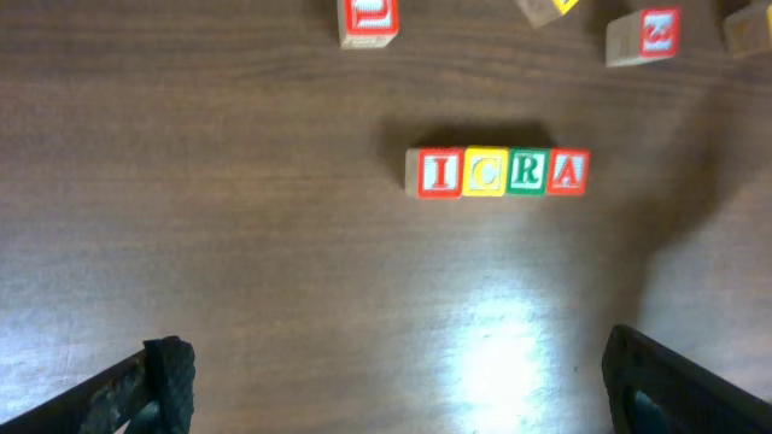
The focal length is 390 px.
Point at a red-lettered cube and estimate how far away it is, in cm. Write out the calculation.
Pixel: (569, 162)
Edges: (568, 150), (568, 194)
Size in pixels = 194 − 150 = 44 px
Physical size ≈ 3.0 cm
Distance = focal length × physical size ÷ size in pixels = 390 × 3.0 ÷ 44 = 26.6 cm
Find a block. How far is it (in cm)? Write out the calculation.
Pixel: (360, 34)
Edges: (339, 24), (398, 24)
Size in pixels = 398 − 339 = 59 px
Physical size ≈ 3.4 cm
Distance = focal length × physical size ÷ size in pixels = 390 × 3.4 ÷ 59 = 22.5 cm
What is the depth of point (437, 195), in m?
0.25
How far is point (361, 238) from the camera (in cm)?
27.4
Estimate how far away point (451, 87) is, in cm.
26.7
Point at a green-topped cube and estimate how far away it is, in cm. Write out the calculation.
Pixel: (528, 160)
Edges: (526, 195), (530, 149)
Size in pixels = √((530 − 526)² + (195 − 149)²) = 46 px
Physical size ≈ 3.0 cm
Distance = focal length × physical size ÷ size in pixels = 390 × 3.0 ÷ 46 = 25.4 cm
